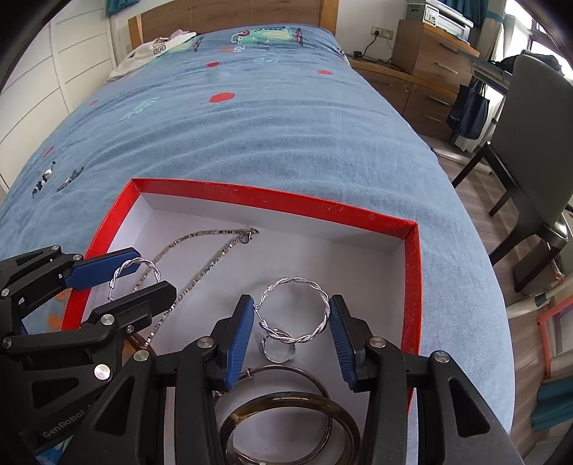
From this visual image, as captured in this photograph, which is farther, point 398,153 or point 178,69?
point 178,69

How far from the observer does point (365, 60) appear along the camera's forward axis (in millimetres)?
991

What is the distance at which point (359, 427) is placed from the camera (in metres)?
0.085

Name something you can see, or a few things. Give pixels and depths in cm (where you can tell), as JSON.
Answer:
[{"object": "ring", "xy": [278, 352]}, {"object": "red box", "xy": [411, 285], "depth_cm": 10.1}]

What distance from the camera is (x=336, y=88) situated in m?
0.350

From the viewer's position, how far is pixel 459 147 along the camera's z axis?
1201 mm

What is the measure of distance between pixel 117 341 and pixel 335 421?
0.115 metres

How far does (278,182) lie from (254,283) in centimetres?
8.5

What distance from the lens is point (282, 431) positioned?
3.45 inches

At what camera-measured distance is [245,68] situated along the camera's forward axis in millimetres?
436

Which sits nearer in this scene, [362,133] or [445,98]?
[362,133]

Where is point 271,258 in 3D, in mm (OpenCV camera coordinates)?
(-13, 10, 141)

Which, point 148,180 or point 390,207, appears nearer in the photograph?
point 148,180

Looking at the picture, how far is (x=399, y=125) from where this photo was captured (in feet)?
0.922

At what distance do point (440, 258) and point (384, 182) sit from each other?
8.6 cm

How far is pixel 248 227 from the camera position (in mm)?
151

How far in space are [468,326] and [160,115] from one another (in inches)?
18.54

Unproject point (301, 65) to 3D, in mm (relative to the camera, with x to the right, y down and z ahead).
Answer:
(27, -491, 462)
